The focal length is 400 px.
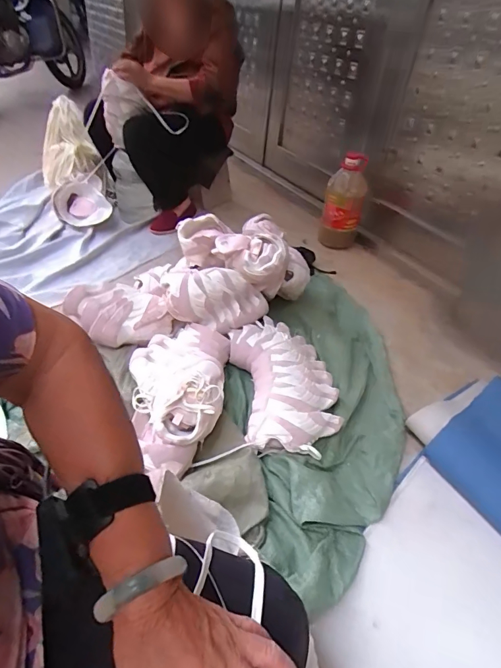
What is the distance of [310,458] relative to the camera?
2.866 feet

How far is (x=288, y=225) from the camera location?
1.844 metres

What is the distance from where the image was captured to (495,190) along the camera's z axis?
1294 mm

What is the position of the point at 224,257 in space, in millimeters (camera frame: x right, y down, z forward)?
(-78, -229, 1219)

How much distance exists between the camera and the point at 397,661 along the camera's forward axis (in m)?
0.671

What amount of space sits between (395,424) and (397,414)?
37 mm

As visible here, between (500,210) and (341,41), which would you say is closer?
(500,210)

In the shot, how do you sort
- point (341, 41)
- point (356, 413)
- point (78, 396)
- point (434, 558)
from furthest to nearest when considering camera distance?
point (341, 41) > point (356, 413) > point (434, 558) > point (78, 396)

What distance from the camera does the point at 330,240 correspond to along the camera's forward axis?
1621 mm

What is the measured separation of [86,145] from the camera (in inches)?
65.03

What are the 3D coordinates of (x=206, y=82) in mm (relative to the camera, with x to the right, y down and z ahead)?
(-156, -884, 1424)

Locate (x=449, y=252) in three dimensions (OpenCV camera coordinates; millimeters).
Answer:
(717, -293, 1457)

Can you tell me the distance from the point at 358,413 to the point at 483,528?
0.336 meters

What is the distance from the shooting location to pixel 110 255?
151.5 centimetres

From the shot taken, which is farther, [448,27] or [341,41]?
[341,41]

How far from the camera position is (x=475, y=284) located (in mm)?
1375

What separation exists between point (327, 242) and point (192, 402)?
3.405 feet

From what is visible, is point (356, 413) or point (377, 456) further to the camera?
point (356, 413)

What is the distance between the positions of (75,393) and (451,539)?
792mm

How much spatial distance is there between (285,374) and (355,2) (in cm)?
135.6

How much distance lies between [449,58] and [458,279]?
68.9 centimetres

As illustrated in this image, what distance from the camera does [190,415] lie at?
832mm

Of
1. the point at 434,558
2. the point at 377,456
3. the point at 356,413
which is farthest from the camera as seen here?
the point at 356,413
